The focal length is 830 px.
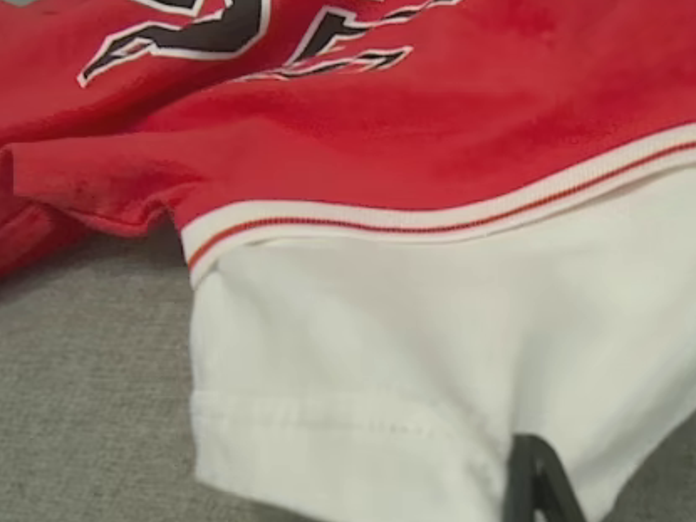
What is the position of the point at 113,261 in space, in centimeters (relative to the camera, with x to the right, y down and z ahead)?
(-7.1, 0.1, 27.1)

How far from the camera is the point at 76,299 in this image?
26.5 cm

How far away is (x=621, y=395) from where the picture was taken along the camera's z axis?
0.123 metres

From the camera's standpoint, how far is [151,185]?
0.241 m

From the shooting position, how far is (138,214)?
0.246 meters

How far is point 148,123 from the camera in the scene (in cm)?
26.5

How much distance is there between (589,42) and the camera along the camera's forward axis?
0.209 meters

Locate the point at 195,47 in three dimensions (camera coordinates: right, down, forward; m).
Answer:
(-0.044, -0.062, 0.268)

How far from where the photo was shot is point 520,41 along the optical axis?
222 mm

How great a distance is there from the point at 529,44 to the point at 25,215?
15.8 cm

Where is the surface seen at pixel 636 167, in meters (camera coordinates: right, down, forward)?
(0.060, -0.020, 0.170)

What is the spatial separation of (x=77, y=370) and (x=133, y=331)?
1.9cm

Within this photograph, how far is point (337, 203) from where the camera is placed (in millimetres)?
194

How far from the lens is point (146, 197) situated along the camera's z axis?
244 millimetres
